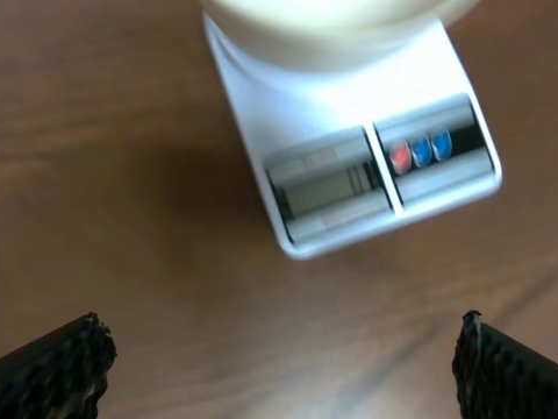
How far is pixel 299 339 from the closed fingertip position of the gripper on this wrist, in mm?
142

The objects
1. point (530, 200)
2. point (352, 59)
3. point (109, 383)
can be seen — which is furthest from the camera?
point (530, 200)

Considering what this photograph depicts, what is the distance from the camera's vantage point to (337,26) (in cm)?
15.6

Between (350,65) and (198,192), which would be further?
(198,192)

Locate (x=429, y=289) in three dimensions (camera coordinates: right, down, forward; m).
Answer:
(0.095, 0.050, 0.237)

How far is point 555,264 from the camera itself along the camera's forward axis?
0.791ft

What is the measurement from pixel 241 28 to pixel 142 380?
0.654 feet

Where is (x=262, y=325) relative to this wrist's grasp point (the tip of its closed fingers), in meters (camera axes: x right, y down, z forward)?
(-0.011, 0.037, 0.135)

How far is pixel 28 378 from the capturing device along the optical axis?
0.070 meters

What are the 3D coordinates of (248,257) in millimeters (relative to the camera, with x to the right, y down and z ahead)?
(-19, 30, 238)

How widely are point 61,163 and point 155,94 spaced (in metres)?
0.076

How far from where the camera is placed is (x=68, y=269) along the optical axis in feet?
0.768

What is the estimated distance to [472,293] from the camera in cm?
23.6

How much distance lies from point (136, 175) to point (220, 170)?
54 millimetres

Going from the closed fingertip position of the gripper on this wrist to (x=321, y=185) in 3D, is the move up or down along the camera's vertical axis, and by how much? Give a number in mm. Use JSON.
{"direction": "up", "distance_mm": 48}

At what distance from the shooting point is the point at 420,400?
0.223 m

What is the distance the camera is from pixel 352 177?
0.760 ft

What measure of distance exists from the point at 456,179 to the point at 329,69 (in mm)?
111

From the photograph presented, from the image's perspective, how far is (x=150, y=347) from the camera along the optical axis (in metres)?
0.226

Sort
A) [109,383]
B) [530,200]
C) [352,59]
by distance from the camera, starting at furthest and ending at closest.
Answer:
[530,200] > [109,383] > [352,59]

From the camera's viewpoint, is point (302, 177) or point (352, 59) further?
point (302, 177)

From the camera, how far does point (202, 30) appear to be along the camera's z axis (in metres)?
0.269

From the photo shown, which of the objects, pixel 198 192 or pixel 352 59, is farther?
pixel 198 192

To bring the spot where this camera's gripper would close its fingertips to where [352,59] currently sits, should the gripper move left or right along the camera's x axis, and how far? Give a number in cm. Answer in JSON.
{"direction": "right", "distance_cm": 3.4}

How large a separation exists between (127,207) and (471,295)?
8.90 inches

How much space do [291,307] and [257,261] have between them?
0.035 metres

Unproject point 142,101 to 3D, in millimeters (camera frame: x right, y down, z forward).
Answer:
(-93, -73, 257)
